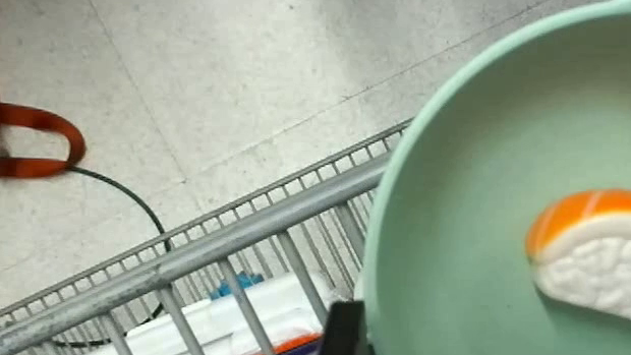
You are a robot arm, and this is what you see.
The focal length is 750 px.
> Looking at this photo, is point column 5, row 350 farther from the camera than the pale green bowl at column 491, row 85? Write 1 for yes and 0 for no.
1
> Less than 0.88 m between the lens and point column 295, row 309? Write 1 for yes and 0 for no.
1
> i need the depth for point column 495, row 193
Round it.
Roughly 19 cm.
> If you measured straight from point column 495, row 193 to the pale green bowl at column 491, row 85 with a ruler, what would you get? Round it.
3 cm or so.
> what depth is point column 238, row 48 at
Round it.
About 94 cm from the camera.
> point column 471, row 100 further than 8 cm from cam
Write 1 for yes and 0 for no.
1
